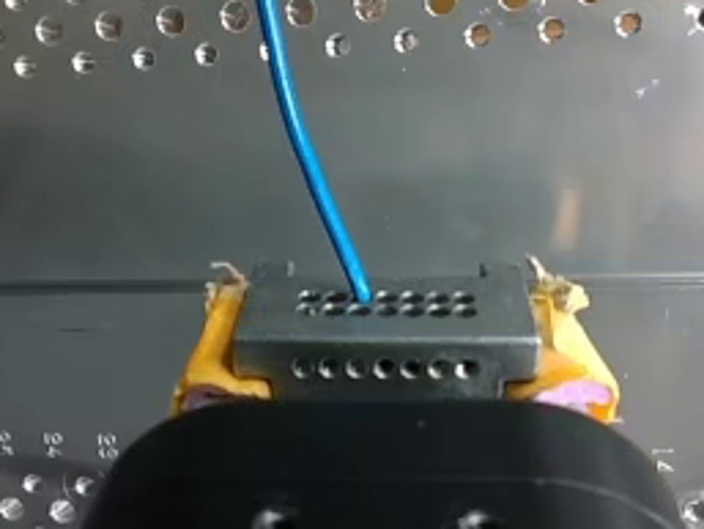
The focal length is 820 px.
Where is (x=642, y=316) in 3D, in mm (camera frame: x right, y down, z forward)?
(82, 15, 231)

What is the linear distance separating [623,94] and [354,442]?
0.556 feet

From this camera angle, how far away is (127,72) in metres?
0.259

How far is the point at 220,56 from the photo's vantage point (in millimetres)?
250

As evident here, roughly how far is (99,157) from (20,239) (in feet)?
0.136

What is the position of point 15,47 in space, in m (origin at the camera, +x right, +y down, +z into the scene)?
(-0.106, -0.068, 0.267)

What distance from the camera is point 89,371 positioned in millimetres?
280

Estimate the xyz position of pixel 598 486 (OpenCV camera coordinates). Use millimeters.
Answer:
(23, 21, 77)

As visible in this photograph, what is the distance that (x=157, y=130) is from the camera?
25.9 centimetres

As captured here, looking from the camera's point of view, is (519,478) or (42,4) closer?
(519,478)

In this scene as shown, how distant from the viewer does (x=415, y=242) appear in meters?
0.242

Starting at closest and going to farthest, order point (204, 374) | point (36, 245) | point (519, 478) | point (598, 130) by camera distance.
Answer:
point (519, 478) → point (204, 374) → point (598, 130) → point (36, 245)

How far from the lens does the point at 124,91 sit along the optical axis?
0.260 m

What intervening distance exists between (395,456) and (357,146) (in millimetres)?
170

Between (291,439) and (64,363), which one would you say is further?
(64,363)

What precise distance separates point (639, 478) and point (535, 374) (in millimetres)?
34

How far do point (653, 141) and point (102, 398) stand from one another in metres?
0.192

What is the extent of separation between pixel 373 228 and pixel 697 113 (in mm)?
95

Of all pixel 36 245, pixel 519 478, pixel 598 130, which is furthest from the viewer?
pixel 36 245

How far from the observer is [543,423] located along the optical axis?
0.084m

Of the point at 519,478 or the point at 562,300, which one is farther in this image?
the point at 562,300

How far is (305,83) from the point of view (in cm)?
24.4

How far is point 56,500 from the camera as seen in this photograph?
292mm
